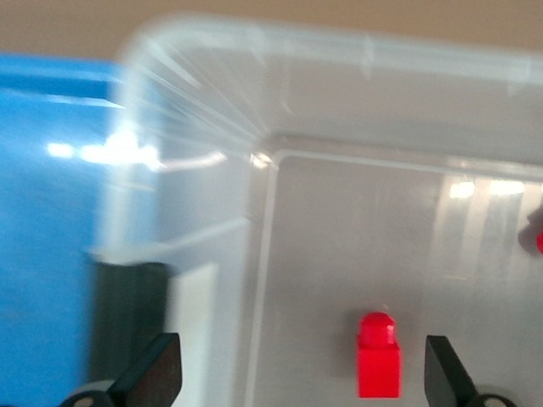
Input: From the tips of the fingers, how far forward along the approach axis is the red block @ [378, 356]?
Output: About 5.3 inches, forward only.
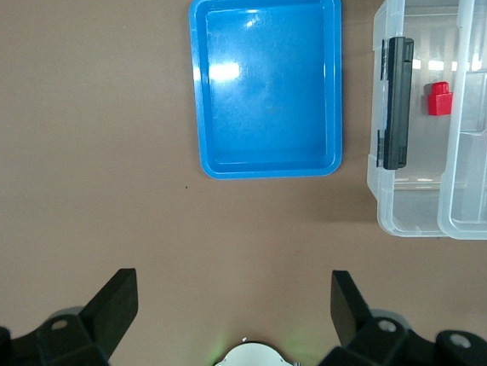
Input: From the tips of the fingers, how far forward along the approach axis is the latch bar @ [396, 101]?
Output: About 11.6 inches, forward only.
